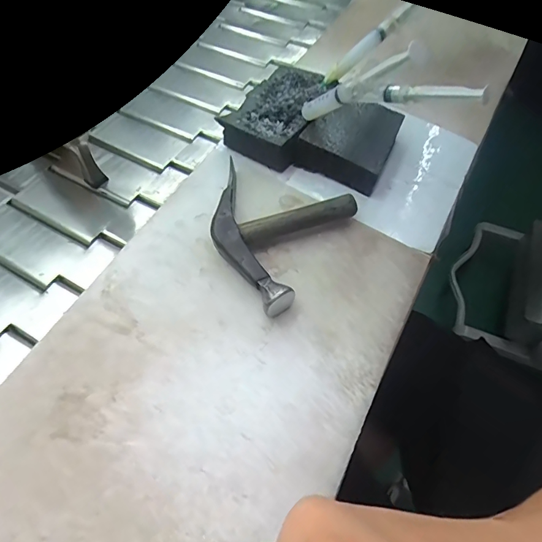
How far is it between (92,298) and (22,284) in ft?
0.41

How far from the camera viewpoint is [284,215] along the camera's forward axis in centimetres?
37.8

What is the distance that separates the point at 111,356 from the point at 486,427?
0.42 meters

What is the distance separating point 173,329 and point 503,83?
50.5 cm

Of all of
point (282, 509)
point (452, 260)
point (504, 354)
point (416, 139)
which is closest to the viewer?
point (282, 509)

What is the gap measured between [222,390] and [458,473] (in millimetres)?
348

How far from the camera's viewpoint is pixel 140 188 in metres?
0.50

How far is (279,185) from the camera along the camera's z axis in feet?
1.41

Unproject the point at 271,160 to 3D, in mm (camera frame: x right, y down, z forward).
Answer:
(1, -113, 432)

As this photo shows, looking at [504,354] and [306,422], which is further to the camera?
[504,354]

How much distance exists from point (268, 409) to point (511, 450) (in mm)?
330

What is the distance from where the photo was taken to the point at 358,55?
446 millimetres

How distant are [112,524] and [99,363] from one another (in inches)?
4.37

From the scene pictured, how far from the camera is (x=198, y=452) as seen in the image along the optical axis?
11.71 inches

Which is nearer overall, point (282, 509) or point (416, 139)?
point (282, 509)

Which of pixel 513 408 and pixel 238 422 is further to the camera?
pixel 513 408

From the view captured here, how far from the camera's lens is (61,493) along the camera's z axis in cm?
27.9

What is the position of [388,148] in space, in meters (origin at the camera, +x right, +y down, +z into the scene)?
(0.117, -0.122, 0.424)

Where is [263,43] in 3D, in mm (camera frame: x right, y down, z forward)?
(-13, -382, 710)

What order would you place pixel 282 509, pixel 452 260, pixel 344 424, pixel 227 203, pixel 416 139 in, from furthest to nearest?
1. pixel 452 260
2. pixel 416 139
3. pixel 227 203
4. pixel 344 424
5. pixel 282 509

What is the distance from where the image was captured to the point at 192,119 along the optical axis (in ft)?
1.92

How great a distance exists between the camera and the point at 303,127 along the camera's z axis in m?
0.43

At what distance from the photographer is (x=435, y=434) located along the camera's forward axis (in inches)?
20.30
